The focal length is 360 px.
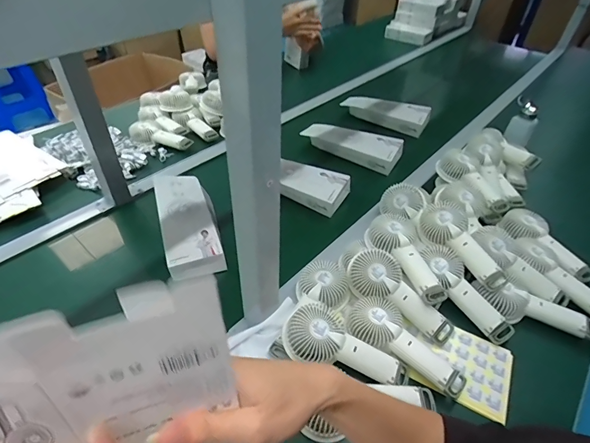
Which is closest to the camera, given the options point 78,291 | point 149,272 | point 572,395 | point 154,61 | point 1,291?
point 572,395

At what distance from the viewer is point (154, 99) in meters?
1.008

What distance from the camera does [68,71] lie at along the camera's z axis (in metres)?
0.576

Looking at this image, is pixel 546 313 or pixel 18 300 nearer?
pixel 546 313

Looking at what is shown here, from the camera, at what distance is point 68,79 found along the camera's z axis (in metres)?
0.586

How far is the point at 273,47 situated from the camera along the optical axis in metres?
0.297

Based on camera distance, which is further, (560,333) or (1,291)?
(1,291)

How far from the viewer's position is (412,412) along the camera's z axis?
1.153ft

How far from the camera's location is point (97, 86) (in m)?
2.084

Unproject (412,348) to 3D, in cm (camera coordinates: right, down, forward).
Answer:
(16.7, 18.0, 50.9)

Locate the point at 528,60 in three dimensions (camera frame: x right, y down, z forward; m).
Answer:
(0.792, -0.546, 1.217)

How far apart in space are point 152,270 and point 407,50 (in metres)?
1.404

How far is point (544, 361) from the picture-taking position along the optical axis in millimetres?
556

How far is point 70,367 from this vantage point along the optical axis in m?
0.182

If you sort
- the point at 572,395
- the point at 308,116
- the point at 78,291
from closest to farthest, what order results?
the point at 572,395, the point at 78,291, the point at 308,116

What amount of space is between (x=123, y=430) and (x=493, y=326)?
0.526 m

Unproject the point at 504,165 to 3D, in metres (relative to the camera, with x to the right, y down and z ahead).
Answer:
(0.472, -0.126, 0.809)

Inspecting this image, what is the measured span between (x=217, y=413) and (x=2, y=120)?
8.227ft

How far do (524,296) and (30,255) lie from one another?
2.903 ft

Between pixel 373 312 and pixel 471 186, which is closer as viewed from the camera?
pixel 373 312

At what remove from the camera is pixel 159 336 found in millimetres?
192

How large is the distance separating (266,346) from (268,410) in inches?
11.23

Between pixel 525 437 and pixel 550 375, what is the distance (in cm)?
29.7
